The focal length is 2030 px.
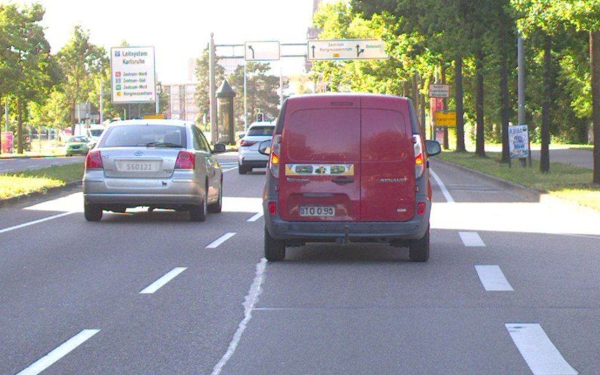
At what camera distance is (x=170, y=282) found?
1878 cm

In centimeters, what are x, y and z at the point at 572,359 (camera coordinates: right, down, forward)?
(174, 109, 1291)

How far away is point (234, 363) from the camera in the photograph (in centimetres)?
1267

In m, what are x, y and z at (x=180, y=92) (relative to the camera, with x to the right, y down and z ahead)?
(-4.26, -3.37, 72.61)

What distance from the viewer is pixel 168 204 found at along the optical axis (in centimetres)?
2813

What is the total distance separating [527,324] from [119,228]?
12.4 metres

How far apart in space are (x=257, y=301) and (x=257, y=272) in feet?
9.45

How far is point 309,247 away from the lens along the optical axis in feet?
68.6

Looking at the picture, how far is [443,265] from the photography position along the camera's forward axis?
818 inches

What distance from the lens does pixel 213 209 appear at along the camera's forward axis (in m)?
28.5

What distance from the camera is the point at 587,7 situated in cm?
3755

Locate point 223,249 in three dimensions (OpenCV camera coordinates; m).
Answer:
(-0.86, 0.70, 23.16)

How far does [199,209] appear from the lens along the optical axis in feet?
94.1

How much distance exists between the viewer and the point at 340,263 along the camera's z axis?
830 inches
